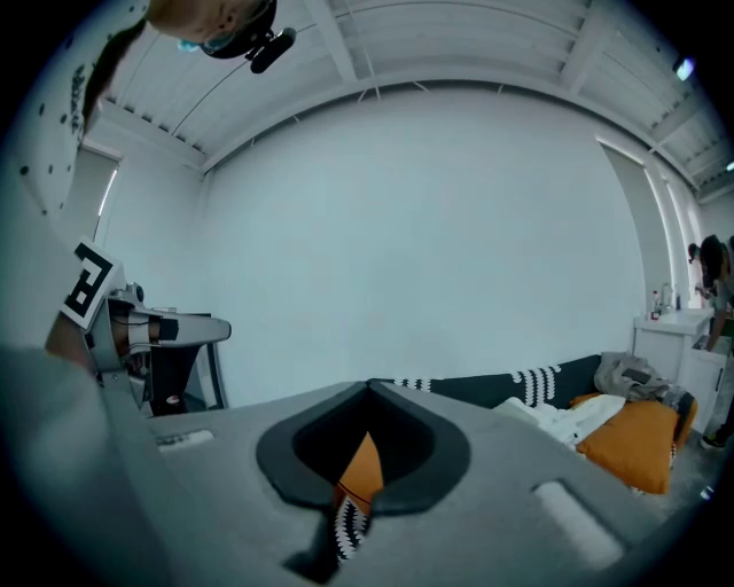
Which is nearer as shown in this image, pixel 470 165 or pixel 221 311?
pixel 470 165

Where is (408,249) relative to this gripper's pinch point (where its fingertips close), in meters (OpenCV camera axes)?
(0.203, -0.278, 0.729)

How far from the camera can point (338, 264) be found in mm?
924

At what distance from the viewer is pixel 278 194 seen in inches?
42.57

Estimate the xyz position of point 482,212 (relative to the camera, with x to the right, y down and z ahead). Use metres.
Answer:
(0.580, -0.422, 0.749)

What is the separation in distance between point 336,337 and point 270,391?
0.677m

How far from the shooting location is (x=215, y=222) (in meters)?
1.291

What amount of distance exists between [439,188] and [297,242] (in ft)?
2.900

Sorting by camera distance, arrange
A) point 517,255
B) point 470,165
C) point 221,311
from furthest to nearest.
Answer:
1. point 221,311
2. point 470,165
3. point 517,255

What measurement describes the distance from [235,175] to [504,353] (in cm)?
254.9

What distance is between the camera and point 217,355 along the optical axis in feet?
3.777

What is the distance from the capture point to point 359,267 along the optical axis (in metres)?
0.894

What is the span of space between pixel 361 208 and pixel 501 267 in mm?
799

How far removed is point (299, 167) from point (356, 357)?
134.5cm

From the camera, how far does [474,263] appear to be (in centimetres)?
75.3

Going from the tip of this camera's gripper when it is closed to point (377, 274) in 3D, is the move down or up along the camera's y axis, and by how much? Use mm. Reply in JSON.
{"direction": "up", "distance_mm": 153}

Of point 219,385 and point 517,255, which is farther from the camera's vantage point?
point 219,385

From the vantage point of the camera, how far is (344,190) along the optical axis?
947mm

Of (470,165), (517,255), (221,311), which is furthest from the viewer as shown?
(221,311)

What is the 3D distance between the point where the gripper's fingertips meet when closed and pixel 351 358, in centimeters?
82.4

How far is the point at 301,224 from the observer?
1007mm

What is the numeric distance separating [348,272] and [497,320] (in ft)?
2.584

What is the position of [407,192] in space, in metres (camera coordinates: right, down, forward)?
(0.208, -0.560, 0.852)

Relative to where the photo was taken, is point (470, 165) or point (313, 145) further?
point (313, 145)

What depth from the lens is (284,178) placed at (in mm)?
1079

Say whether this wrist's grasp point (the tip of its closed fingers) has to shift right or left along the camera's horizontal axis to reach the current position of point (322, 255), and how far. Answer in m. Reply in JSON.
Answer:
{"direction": "left", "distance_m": 0.260}

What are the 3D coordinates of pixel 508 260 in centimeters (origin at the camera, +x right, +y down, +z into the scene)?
(68.4, -16.5, 70.8)
